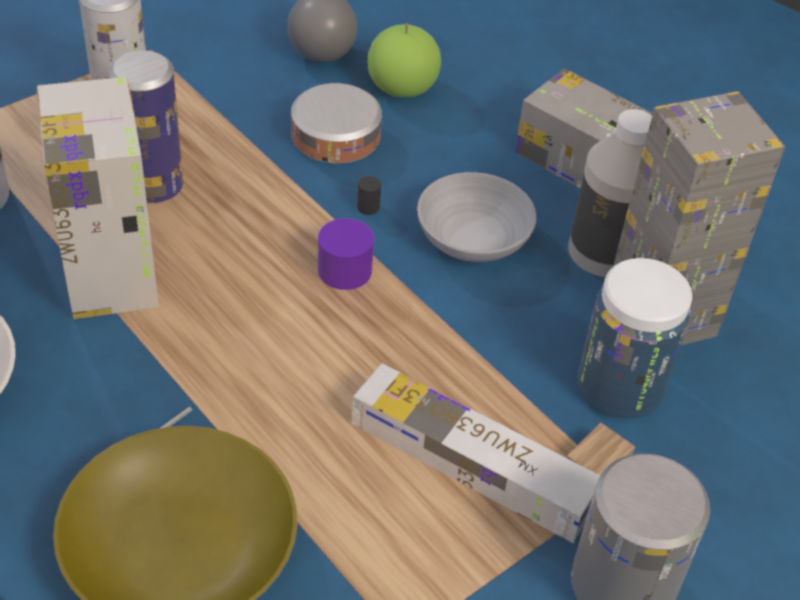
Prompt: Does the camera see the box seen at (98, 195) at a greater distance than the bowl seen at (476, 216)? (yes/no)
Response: No

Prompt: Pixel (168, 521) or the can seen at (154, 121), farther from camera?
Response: The can seen at (154, 121)

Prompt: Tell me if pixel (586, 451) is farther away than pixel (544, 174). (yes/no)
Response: No

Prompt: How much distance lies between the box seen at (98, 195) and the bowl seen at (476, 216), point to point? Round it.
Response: 0.35 m

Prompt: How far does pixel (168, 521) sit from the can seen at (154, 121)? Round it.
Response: 0.35 m

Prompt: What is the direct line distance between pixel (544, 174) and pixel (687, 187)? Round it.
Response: 0.29 m

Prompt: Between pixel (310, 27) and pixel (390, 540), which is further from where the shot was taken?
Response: Pixel (310, 27)

